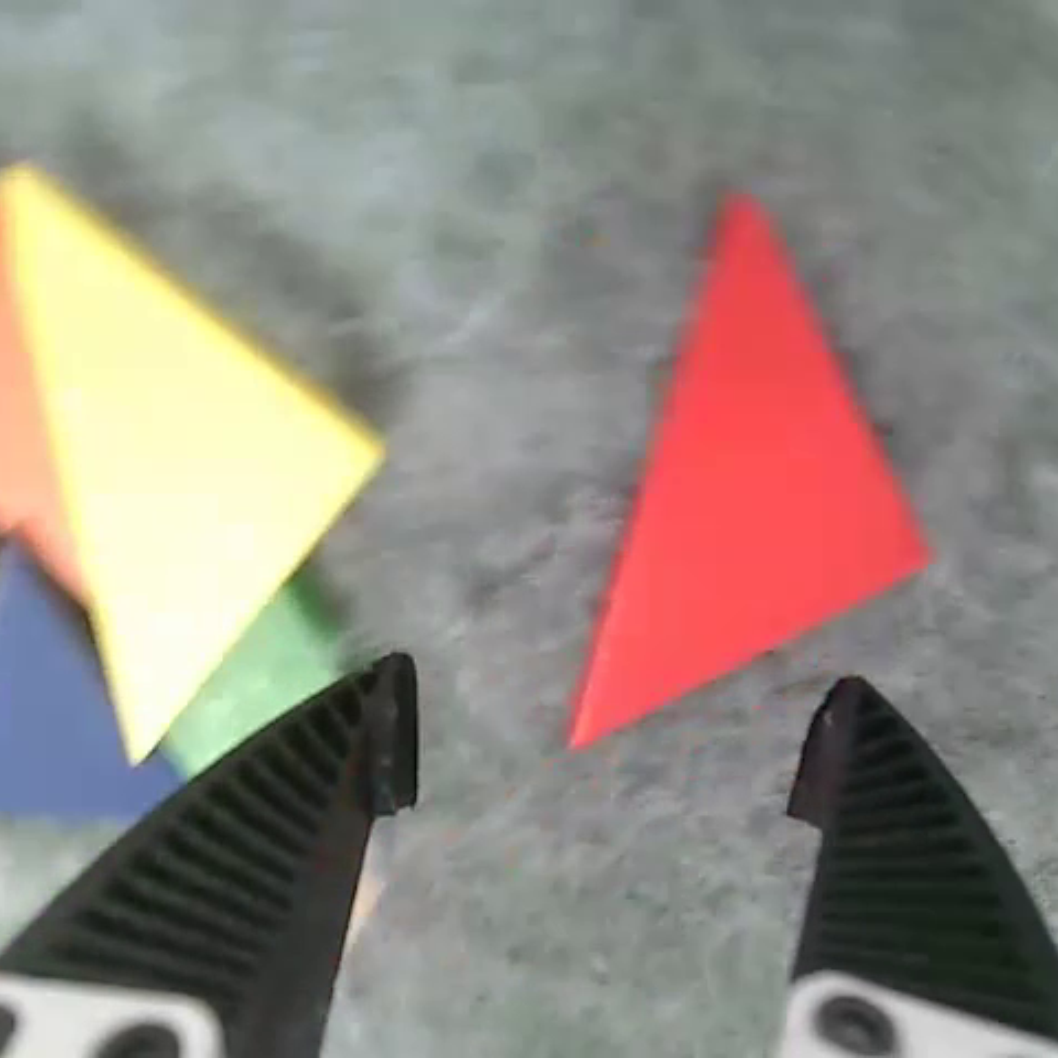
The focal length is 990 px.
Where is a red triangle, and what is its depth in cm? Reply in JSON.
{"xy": [757, 472], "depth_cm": 16.5}
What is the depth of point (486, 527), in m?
0.175
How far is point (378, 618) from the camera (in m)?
0.181
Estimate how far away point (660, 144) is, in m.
0.156
